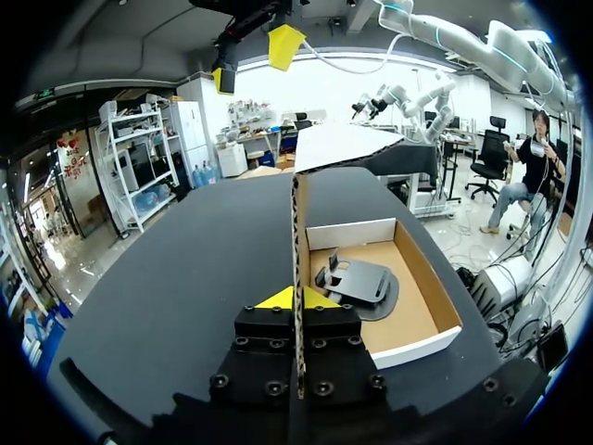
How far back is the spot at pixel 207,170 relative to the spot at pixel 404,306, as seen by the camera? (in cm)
325.3 centimetres

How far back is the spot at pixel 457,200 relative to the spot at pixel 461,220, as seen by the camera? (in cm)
33.6 centimetres

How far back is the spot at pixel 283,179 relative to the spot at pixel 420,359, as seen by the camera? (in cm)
50.7 centimetres

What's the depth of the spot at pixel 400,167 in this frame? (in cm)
113.9 centimetres

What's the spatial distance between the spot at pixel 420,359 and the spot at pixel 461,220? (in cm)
214.7 centimetres

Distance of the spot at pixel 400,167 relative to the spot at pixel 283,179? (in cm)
91.0 centimetres

